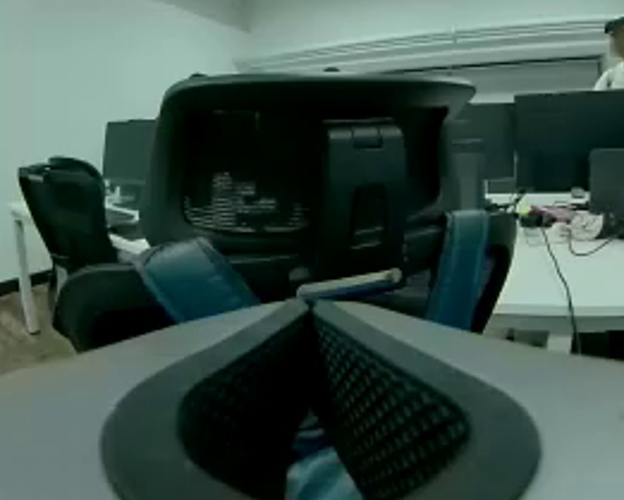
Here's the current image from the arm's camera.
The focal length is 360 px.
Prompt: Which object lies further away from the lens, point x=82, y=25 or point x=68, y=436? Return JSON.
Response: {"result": "point x=82, y=25"}

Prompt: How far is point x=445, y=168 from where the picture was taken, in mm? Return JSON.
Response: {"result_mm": 376}

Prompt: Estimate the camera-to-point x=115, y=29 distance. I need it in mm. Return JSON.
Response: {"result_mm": 2361}

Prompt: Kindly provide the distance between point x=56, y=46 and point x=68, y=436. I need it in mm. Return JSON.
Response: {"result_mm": 2984}

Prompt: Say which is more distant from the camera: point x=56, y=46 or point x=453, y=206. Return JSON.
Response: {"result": "point x=56, y=46"}

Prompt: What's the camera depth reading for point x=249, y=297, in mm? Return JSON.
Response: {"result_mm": 294}

